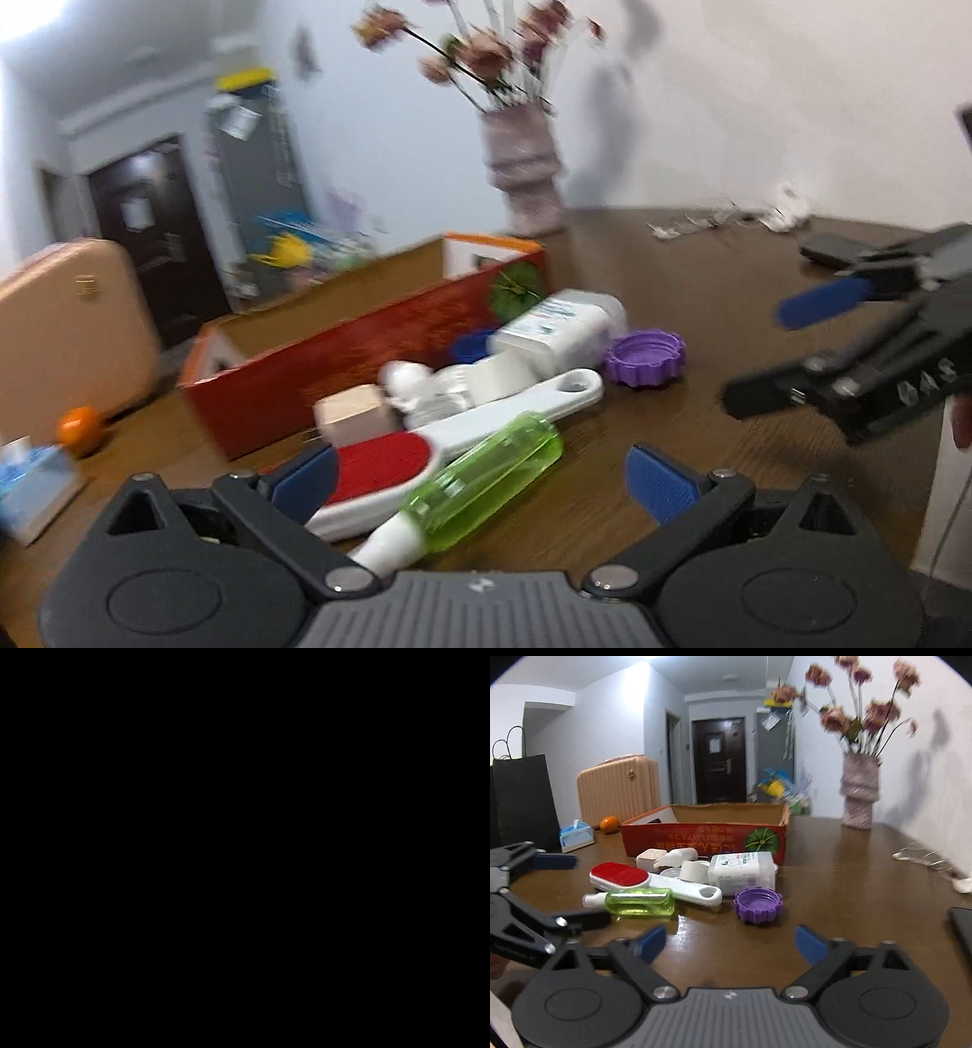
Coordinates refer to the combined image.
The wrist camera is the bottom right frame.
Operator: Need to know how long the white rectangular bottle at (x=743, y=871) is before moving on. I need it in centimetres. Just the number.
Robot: 8.4
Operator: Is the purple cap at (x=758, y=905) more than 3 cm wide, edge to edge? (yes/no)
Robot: Yes
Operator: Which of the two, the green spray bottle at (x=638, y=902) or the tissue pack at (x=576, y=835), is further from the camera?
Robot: tissue pack
